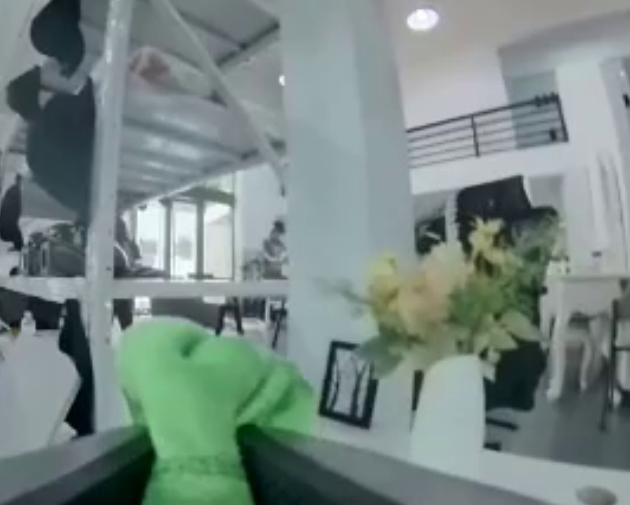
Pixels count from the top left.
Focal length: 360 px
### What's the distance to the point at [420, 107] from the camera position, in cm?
602.2cm

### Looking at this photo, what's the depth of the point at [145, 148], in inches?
37.8in

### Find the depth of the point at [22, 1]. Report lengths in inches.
59.4in

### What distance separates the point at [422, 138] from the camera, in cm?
616.7cm

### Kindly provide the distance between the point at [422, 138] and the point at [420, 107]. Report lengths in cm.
52.3cm

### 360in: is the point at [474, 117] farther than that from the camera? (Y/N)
N

